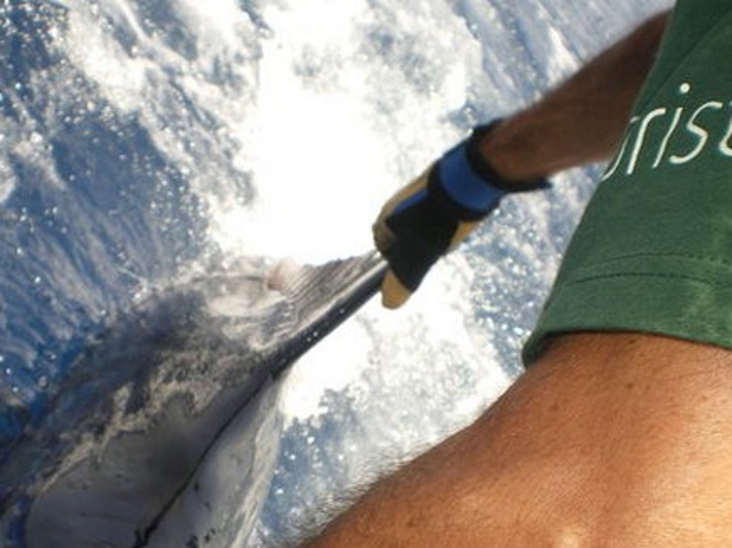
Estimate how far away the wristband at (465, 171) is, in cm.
118.0
